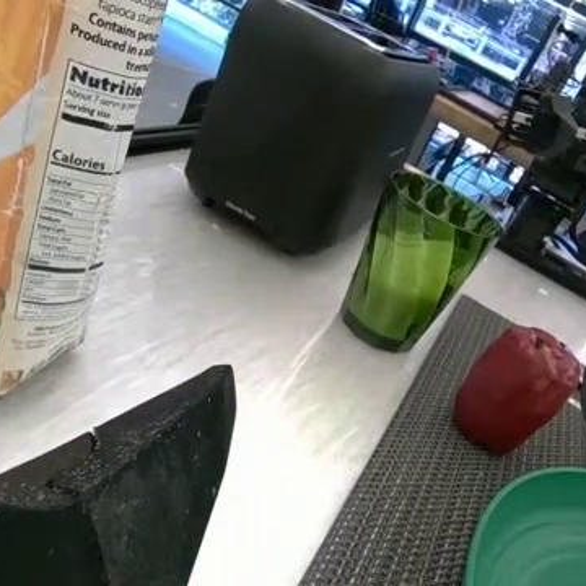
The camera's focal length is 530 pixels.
<question>Judging by the image, how wide do you think the green cup @ (435, 233) is? In mm, please.</question>
<answer>75</answer>
<question>How long does the green cup @ (435, 233) measure from end to end? In mm, please.</question>
<answer>132</answer>
<question>the depth at the green cup @ (435, 233)? In mm, please.</question>
<answer>350</answer>
